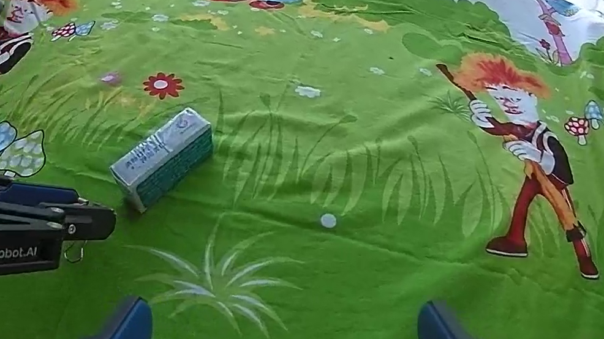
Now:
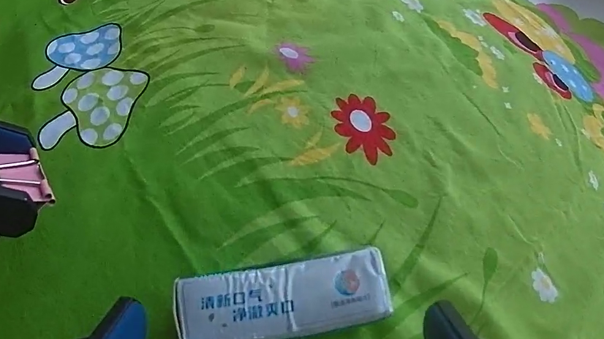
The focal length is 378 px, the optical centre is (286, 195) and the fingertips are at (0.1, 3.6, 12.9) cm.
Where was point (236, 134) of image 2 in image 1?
[103, 124]
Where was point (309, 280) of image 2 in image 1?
[164, 131]
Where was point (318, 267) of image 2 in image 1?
[165, 126]
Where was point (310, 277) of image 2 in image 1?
[164, 130]
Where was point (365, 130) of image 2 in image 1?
[165, 86]
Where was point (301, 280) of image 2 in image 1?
[161, 133]
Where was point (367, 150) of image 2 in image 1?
[170, 93]
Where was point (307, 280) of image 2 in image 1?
[163, 131]
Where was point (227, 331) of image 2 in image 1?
[142, 167]
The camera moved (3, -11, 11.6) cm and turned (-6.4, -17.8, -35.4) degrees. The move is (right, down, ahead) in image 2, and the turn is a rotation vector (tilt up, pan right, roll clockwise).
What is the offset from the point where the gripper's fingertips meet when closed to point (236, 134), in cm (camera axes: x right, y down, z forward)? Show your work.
Same point in image 1: (103, 124)
Lens distortion: too large to triangulate
Depth by eye ≈ 17.8 cm
Right of the camera = (x - centre x) * depth / focal length = (236 - 286) * 17.8 / 378 = -2.4 cm
Down from the camera = (y - centre y) * depth / focal length = (134 - 195) * 17.8 / 378 = -2.9 cm
From the fingertips = (right, down, depth) - fingertips = (-2.4, -2.9, 17.8) - (0.1, 3.6, 12.9) = (-2.5, -6.5, 4.9) cm
Between the fingers? no
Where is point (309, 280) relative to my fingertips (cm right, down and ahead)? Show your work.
Same point in image 1: (164, 131)
Lens distortion: small
With the camera's turn undone = (164, 131) rotated by (6.4, 17.8, 35.4) degrees = (348, 67)
Parallax in y = 67 - 280 = -213 px
Pixels from centre = 67 - 195 = -128 px
Depth = (focal length * move down - pixels from centre * move ahead) / parallax = (378 * (-11) - (-128) * 11.6) / (-213) = (-4158 - (-1484.8)) / (-213) = -2673.2 / (-213) = 12.6 cm
Right of the camera = (x - centre x) * depth / focal length = (309 - 286) * 12.6 / 378 = 0.8 cm
Down from the camera = (y - centre y) * depth / focal length = (280 - 195) * 12.6 / 378 = 2.8 cm
From the fingertips = (right, down, depth) - fingertips = (0.8, 2.8, 12.6) - (0.1, 3.6, 12.9) = (0.7, -0.8, -0.3) cm
Between the fingers? yes
